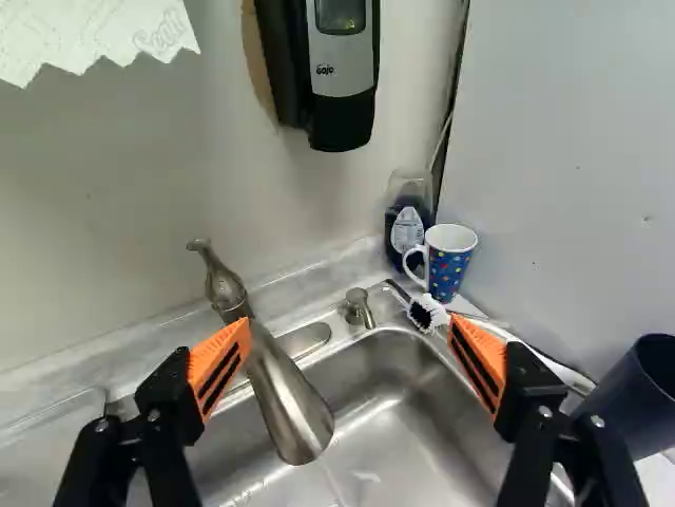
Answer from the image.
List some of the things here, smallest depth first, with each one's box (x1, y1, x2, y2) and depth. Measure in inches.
- metal faucet: [188, 239, 334, 465], 7.8 in
- black gray soap dispenser: [255, 0, 380, 152], 10.1 in
- blue polka dot mug: [403, 224, 478, 304], 16.6 in
- dish brush: [387, 279, 596, 396], 17.5 in
- dish soap bottle: [384, 169, 432, 273], 18.3 in
- metal faucet: [345, 287, 377, 330], 19.4 in
- stainless steel sink: [188, 285, 510, 507], 20.3 in

